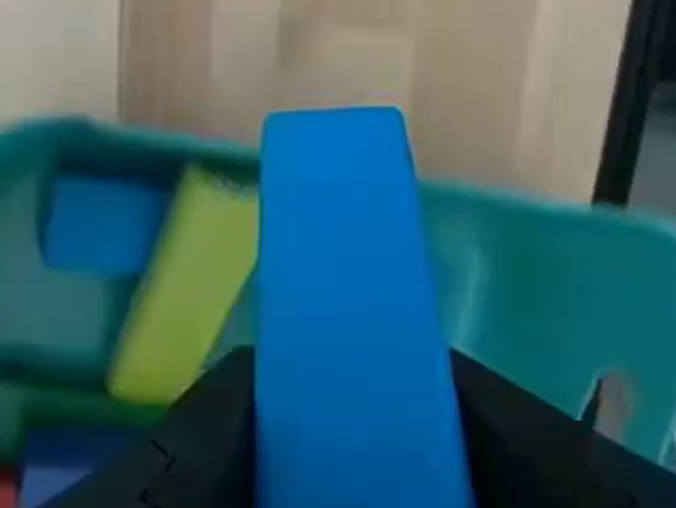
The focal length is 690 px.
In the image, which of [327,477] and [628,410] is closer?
[327,477]

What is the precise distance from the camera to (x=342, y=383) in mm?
84

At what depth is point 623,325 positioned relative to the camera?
0.705 feet

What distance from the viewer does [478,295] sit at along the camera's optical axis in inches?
10.19

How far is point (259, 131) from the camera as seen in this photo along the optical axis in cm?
21.1

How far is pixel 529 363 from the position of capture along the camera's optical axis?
0.804 ft

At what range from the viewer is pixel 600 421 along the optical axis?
0.231 metres

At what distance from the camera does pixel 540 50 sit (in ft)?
0.829

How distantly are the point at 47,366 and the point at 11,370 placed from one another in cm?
1.0

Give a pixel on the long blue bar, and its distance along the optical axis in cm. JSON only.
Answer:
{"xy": [357, 344], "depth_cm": 8.8}

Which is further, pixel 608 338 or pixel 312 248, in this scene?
pixel 608 338

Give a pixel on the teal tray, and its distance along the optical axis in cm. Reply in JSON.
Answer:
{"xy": [651, 280], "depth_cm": 20.6}

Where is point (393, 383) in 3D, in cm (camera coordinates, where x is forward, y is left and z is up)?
(8.5, -0.6, -1.6)

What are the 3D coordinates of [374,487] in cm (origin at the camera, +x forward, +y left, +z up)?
(7.7, -0.4, -2.6)

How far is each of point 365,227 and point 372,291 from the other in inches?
0.44

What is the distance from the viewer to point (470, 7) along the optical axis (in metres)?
0.234

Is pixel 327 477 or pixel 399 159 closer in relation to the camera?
pixel 327 477

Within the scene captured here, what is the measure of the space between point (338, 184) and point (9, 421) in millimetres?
137

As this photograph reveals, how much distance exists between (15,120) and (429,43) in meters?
0.131
